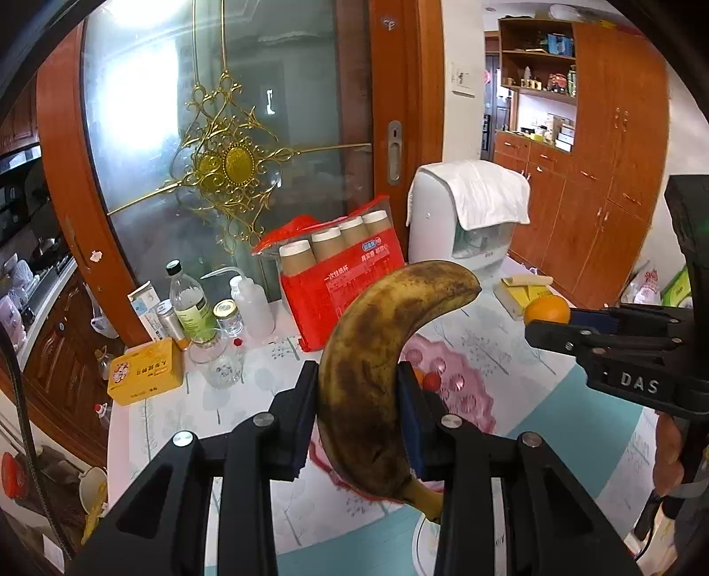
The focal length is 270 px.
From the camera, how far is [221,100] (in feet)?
1.211

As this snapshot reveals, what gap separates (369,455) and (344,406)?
0.023m

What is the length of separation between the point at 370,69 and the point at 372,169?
0.820 feet

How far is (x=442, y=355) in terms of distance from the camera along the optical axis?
43.3cm

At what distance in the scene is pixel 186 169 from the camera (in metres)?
0.421

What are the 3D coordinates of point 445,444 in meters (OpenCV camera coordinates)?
(0.029, 0.045, 0.074)

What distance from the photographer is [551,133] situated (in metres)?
1.314

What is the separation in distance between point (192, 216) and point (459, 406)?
61.7 centimetres

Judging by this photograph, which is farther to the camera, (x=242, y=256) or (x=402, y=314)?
(x=242, y=256)

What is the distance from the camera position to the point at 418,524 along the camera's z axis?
0.888 ft

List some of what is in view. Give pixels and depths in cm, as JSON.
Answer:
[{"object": "yellow tin", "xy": [146, 377], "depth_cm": 40.8}, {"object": "table", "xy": [554, 399], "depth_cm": 39.2}, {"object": "banana", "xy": [381, 377], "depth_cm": 11.0}]

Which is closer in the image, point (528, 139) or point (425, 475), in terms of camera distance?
point (425, 475)

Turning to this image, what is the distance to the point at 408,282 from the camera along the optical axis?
13.5 centimetres

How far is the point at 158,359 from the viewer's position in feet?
1.454

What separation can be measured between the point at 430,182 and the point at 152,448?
75.0 centimetres

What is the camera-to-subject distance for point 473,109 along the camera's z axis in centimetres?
55.1

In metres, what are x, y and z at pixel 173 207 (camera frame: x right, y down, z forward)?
(-0.370, -0.193, 0.452)

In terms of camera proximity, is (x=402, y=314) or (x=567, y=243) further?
(x=567, y=243)
